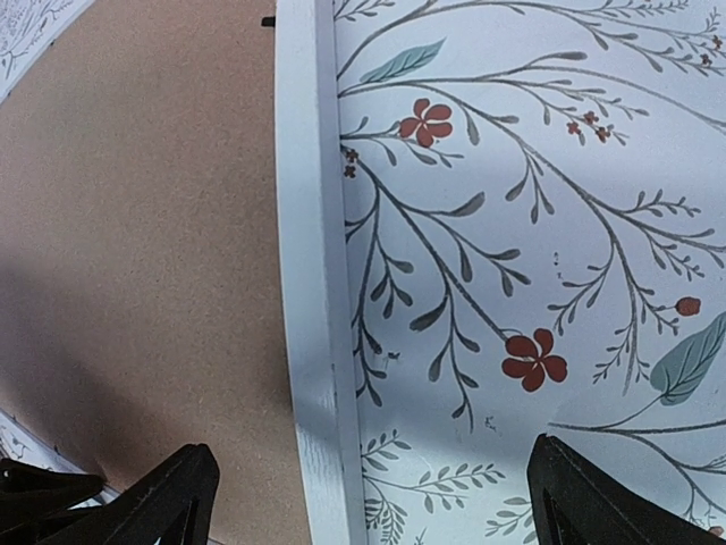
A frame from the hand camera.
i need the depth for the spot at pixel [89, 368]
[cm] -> The spot at pixel [89, 368] has a depth from the camera of 17 centimetres.
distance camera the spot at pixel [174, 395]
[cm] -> Measured from the camera, the spot at pixel [174, 395] is 14 centimetres away.
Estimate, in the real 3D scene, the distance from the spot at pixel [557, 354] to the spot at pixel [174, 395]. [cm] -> Between the spot at pixel [557, 354] and the spot at pixel [174, 395], the distance is 14 centimetres.
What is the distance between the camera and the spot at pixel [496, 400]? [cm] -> From where the picture was taken, the spot at pixel [496, 400] is about 10 centimetres away.
